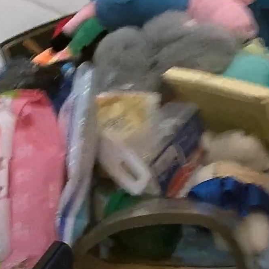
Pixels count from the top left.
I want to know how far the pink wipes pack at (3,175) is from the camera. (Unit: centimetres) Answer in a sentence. The pink wipes pack at (3,175) is at a depth of 13.2 cm.
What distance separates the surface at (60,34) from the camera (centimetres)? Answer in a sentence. Looking through the camera, the surface at (60,34) is about 24.5 cm away.
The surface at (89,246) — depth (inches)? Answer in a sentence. Along the camera's viewing axis, the surface at (89,246) is 4.4 in out.
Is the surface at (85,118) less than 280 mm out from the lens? yes
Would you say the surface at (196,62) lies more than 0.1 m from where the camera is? yes
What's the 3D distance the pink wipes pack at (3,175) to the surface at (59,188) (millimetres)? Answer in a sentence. The straight-line distance between the pink wipes pack at (3,175) and the surface at (59,188) is 38 mm.
